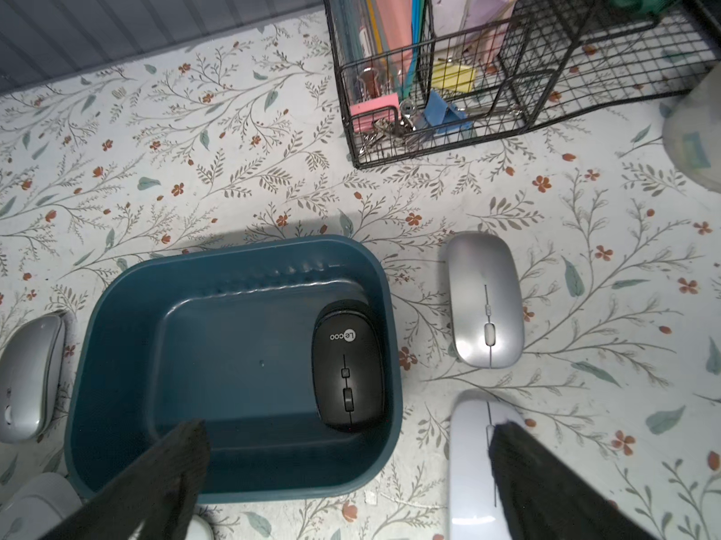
### What depth would a depth sensor at the camera report for the pale mouse seen at x=470, y=468?
(A) 11 centimeters
(B) 22 centimeters
(C) 15 centimeters
(B)

### How much more remote from the camera is the spot at pixel x=158, y=180 than the spot at pixel x=393, y=284?
(A) 7 centimeters
(B) 14 centimeters
(C) 29 centimeters
(A)

### Estimate depth: the spot at pixel x=516, y=339.
(A) 12 centimeters
(B) 24 centimeters
(B)

### The spot at pixel x=221, y=287 — depth?
(A) 29 centimeters
(B) 13 centimeters
(C) 6 centimeters
(D) 63 centimeters
(A)

### Estimate how far from the lens the spot at pixel x=534, y=301 is.
(A) 27 centimeters
(B) 45 centimeters
(A)

### What's the spatial distance between the pale mouse seen at x=470, y=468 and the spot at pixel x=261, y=210?
(A) 46 centimeters
(B) 29 centimeters
(B)

### What depth does the camera see the spot at pixel x=261, y=210 at?
(A) 14 centimeters
(B) 50 centimeters
(C) 22 centimeters
(D) 33 centimeters
(D)

### Depth to the spot at pixel x=188, y=352, please.
(A) 29 centimeters
(B) 16 centimeters
(C) 9 centimeters
(A)

